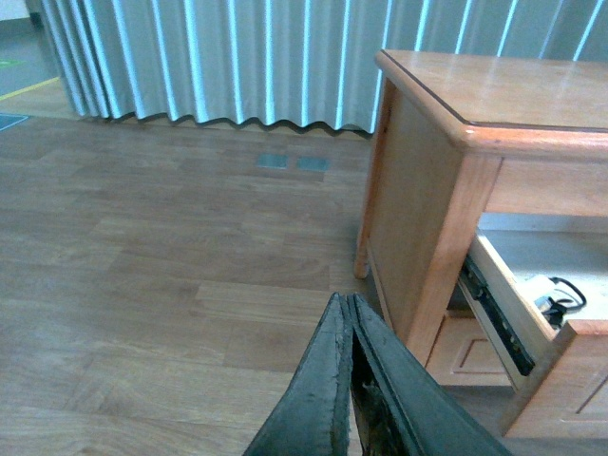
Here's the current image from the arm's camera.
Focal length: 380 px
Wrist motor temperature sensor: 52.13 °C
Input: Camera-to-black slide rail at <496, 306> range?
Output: 14.8 inches
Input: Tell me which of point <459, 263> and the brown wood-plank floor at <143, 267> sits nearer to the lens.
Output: point <459, 263>
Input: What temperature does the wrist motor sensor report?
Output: The wrist motor sensor reports 52.13 °C.
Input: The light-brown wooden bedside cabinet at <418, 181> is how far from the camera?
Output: 20.0 inches
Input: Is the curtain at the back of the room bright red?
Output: No, the curtain is a pale blue-grey colour.
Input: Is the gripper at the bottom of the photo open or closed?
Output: The gripper is closed, with its dark fingers together at the tip.
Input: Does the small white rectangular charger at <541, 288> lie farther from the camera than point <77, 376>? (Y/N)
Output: N
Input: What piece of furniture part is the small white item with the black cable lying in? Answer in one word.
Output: Drawer
